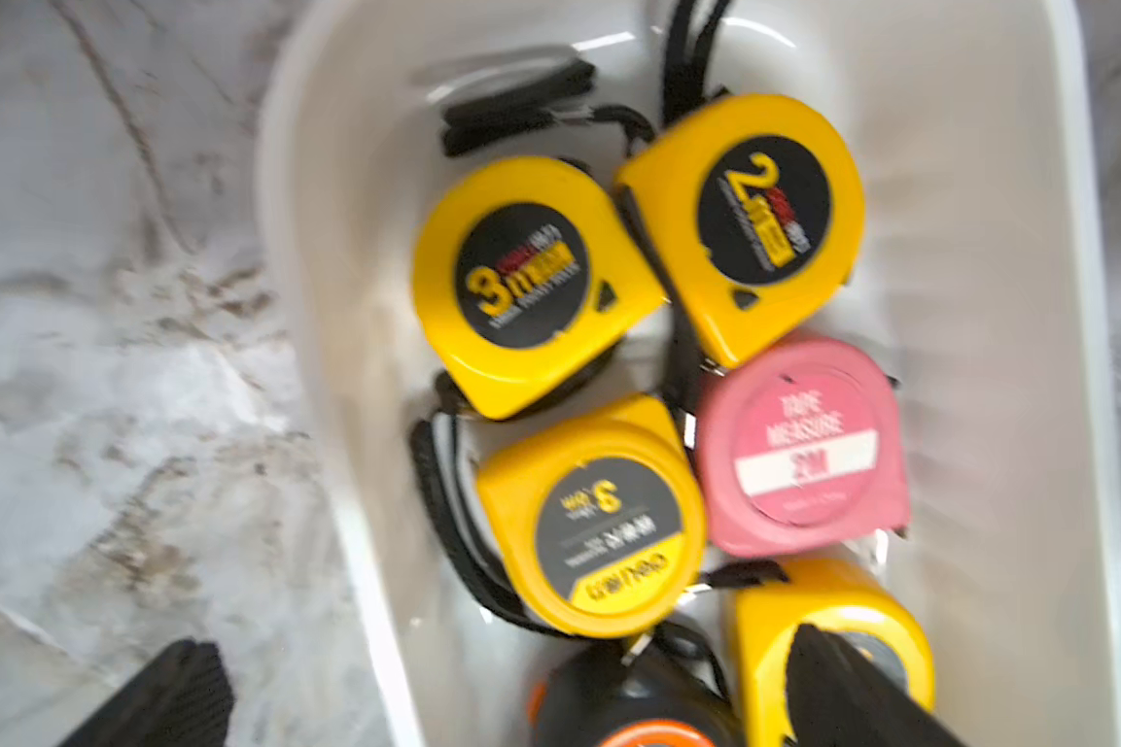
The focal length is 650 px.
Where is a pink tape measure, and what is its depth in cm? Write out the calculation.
Location: (800, 423)
Edge pixels: (781, 344), (817, 547)
Span in pixels = sqrt((817 - 781)**2 + (547 - 344)**2) = 206 px
True span ~ 5.6 cm
Distance = focal length * true span / span in pixels = 650 * 5.6 / 206 = 17.7 cm
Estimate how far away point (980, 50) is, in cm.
14.9
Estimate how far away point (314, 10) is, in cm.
11.8
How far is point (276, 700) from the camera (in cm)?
20.1
